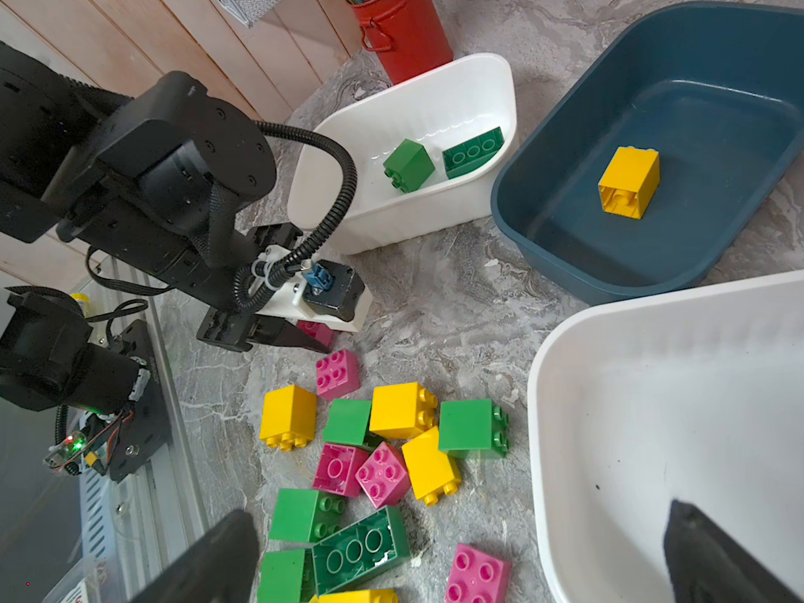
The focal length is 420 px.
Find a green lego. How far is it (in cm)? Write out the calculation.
Location: (369, 545)
Edges: (314, 575), (404, 528)
Apparent size = sqrt((404 - 314)**2 + (575 - 528)**2) = 102 px
Actual size ~ 6.9 cm
Distance from the camera = focal length * actual size / apparent size = 420 * 6.9 / 102 = 28.4 cm
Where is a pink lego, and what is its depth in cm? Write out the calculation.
Location: (477, 589)
Edges: (449, 578), (505, 592)
Apparent size = sqrt((505 - 449)**2 + (592 - 578)**2) = 58 px
Actual size ~ 3.5 cm
Distance from the camera = focal length * actual size / apparent size = 420 * 3.5 / 58 = 25.3 cm
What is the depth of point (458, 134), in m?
0.47
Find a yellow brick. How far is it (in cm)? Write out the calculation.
Location: (629, 181)
Edges: (606, 169), (654, 192)
Apparent size = sqrt((654 - 606)**2 + (192 - 169)**2) = 53 px
Actual size ~ 4.1 cm
Distance from the camera = focal length * actual size / apparent size = 420 * 4.1 / 53 = 32.5 cm
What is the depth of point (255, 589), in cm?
32.0
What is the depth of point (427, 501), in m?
0.29
